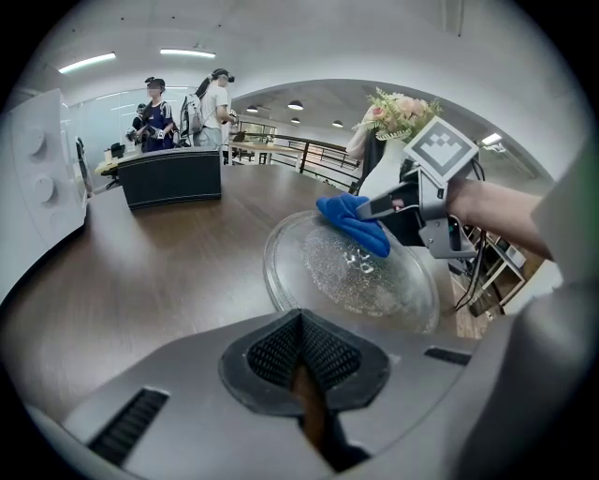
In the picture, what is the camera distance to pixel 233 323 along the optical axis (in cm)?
11.0

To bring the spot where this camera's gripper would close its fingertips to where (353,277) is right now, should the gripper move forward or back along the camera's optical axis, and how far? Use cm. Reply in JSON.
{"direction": "forward", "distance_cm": 5.5}

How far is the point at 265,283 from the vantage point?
142 millimetres

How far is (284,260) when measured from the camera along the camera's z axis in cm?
16.5

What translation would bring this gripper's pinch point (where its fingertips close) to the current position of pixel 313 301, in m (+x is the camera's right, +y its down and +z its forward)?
(0.007, 0.007, 0.021)

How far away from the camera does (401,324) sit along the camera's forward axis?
12.1 centimetres

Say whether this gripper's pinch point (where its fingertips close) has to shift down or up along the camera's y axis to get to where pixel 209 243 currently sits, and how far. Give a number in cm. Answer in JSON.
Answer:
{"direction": "up", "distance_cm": 4.8}

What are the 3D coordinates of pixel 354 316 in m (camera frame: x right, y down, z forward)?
(0.056, 0.077, 0.125)

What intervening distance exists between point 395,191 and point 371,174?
8.22 inches

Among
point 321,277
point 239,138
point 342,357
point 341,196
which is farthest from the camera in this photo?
point 239,138

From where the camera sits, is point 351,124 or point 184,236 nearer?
point 184,236

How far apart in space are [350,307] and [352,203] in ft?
0.558

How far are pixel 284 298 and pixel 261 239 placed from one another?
0.316ft

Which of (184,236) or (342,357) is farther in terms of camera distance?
(184,236)

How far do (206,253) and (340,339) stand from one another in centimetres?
16.6

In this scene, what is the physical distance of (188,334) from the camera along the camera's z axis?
8.5cm

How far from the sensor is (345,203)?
0.230m

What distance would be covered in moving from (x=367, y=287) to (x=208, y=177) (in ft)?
1.063

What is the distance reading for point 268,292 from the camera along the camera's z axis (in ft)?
0.443

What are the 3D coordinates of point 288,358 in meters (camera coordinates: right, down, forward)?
(-0.007, 0.088, 0.086)

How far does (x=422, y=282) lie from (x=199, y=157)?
0.433 meters

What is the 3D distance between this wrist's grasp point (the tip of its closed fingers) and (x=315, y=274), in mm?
52

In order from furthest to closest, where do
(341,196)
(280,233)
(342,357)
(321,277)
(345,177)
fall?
(345,177) → (341,196) → (280,233) → (321,277) → (342,357)

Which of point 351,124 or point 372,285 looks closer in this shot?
point 372,285

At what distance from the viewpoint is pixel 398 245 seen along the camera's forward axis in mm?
244

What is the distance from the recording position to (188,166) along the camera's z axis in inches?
8.06

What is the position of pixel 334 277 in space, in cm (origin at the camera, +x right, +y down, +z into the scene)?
(4.3, 4.5, 15.8)
